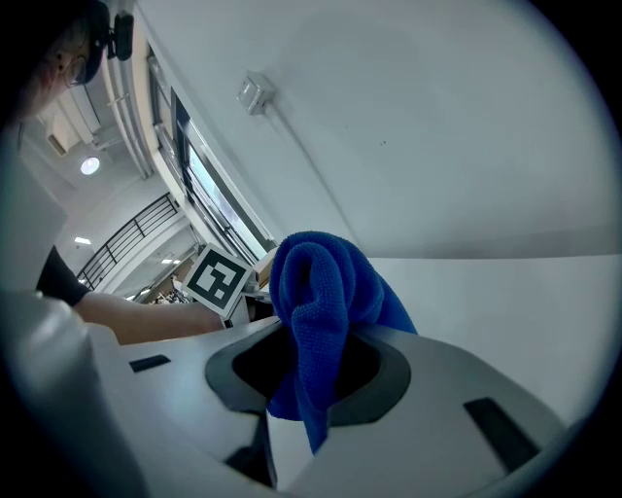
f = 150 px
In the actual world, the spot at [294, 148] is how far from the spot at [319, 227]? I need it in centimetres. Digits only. 23.3
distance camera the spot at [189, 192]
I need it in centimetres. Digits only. 234.3
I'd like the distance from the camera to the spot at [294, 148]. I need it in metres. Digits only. 0.319
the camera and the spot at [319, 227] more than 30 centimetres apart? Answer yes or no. yes
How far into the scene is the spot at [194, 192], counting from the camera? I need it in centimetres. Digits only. 224.4
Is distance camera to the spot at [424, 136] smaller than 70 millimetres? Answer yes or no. no
